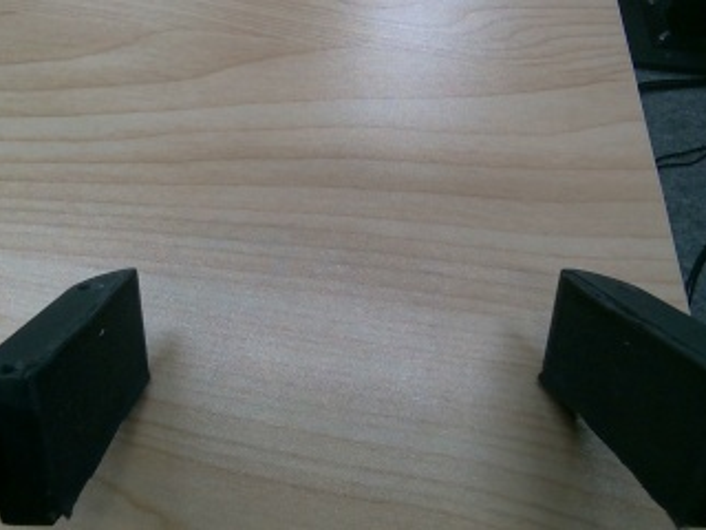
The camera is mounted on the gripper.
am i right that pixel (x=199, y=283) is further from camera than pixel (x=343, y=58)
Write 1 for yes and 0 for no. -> 0
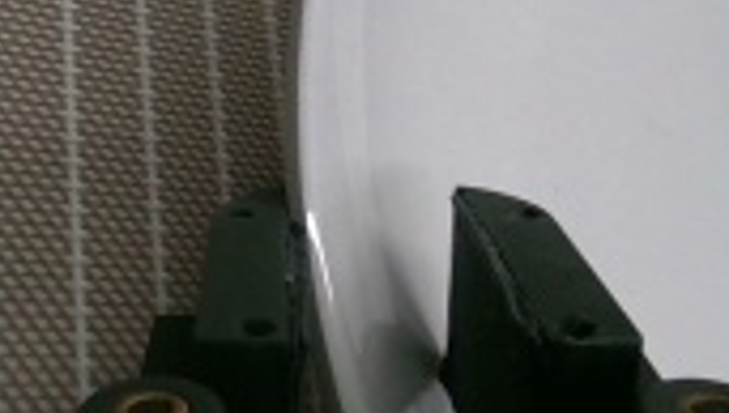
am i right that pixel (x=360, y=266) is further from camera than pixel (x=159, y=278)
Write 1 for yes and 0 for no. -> 0
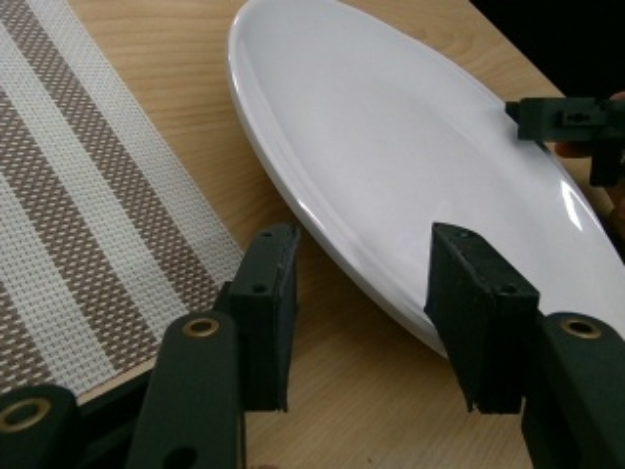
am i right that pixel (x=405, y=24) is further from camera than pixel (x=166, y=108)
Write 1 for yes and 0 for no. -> 1
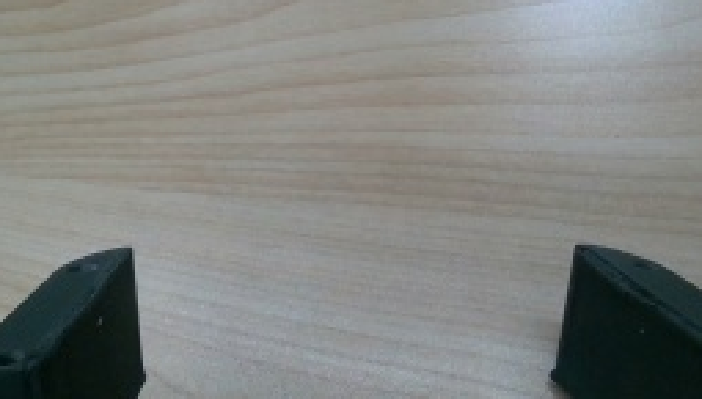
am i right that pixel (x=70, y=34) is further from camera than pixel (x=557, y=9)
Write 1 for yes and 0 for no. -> 1
